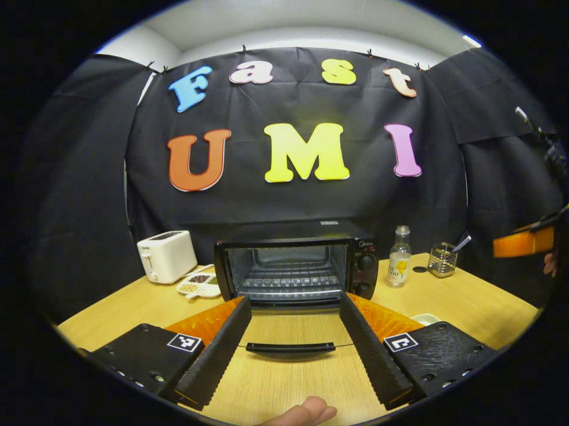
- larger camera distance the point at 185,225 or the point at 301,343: The point at 185,225.
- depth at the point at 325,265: 52cm.
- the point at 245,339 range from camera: 28cm.
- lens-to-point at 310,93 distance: 73cm.
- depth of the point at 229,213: 72cm.
